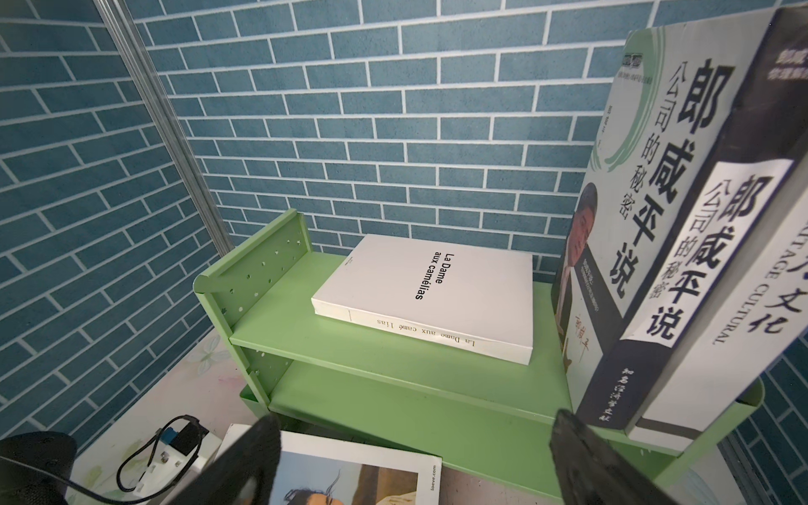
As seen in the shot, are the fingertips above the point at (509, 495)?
Yes.

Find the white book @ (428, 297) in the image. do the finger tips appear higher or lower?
The finger tips are lower in the image.

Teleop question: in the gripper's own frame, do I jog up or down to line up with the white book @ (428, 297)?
The gripper should go down.

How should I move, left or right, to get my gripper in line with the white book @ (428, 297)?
Right!

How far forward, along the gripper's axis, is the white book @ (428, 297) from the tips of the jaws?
Around 242 mm to go.

